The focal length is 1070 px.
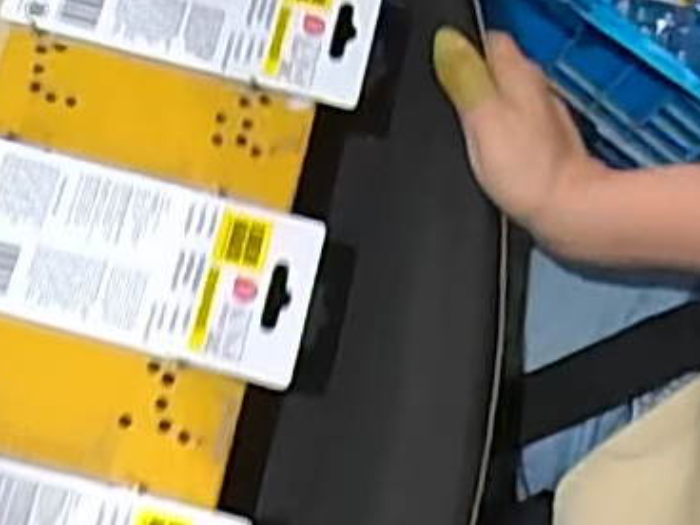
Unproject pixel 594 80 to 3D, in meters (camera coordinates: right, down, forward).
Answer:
(0.183, -0.139, 0.844)

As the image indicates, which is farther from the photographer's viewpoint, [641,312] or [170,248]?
[641,312]

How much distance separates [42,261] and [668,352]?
30.0 centimetres

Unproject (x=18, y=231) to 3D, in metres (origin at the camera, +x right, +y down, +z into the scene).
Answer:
(-0.134, -0.013, 0.422)

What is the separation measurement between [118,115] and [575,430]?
0.882 feet

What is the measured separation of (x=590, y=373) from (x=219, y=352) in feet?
0.681

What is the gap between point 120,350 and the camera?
41.6 centimetres

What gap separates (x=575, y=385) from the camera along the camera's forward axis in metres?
0.546

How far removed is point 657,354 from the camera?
0.538 m

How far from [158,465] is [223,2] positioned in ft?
0.664

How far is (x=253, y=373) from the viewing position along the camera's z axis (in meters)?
0.422

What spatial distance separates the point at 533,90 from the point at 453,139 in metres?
0.042

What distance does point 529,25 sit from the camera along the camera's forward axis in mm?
830

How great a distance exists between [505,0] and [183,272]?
474 mm

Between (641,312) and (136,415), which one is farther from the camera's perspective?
(641,312)

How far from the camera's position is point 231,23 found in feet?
1.524

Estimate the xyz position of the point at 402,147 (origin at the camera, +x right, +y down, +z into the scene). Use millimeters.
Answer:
(24, -54, 512)

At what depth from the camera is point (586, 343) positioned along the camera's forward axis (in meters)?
0.546

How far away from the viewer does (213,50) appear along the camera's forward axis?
0.460 metres

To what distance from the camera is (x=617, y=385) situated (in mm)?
542
